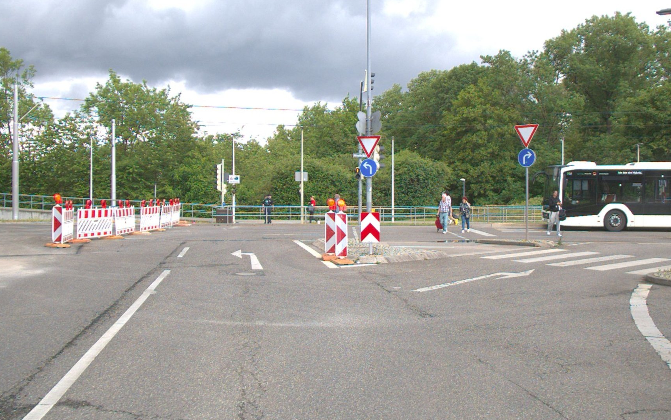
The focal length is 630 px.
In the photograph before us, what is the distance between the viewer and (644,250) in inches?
761

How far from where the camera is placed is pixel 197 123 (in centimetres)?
5208

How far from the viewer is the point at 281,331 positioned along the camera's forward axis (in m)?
7.58

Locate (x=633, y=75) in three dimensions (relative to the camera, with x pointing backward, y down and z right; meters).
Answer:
(-76.16, -15.43, 35.87)

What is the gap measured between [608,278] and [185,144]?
41749 millimetres

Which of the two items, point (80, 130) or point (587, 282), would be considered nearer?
point (587, 282)

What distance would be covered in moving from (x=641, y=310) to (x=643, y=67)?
2965 inches

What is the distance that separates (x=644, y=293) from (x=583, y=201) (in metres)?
19.1

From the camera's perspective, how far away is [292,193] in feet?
161

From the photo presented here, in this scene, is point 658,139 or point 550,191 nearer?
point 550,191

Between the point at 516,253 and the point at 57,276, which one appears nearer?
the point at 57,276

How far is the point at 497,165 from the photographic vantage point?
71285 millimetres

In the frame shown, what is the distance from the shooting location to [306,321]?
8190mm

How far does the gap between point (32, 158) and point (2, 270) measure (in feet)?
127

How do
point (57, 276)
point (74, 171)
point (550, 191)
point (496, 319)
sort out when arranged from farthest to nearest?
point (74, 171), point (550, 191), point (57, 276), point (496, 319)

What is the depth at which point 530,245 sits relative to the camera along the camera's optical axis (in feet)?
68.0

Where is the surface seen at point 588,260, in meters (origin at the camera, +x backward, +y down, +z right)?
(-16.83, 1.27, 6.68)

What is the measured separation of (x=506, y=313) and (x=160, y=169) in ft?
145

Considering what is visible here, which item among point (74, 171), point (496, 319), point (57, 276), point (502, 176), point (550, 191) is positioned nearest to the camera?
point (496, 319)

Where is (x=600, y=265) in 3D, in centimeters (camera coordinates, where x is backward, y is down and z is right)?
(-1577, 130, 657)

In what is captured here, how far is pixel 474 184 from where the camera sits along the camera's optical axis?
2744 inches

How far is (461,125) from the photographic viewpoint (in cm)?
7382

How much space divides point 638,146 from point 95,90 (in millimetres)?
45800
